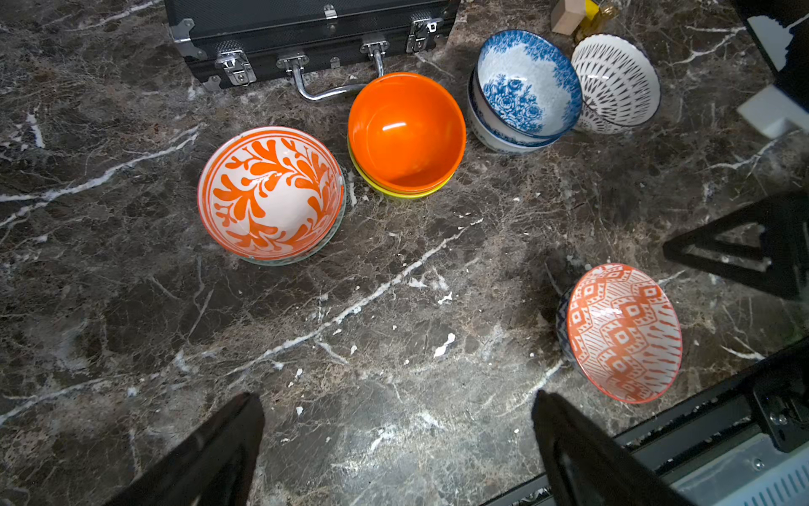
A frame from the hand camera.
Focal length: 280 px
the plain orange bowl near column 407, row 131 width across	11 centimetres
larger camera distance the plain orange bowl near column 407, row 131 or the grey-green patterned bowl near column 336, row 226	the plain orange bowl
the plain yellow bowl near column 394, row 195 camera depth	26 centimetres
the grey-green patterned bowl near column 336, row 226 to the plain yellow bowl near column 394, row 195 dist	6 centimetres
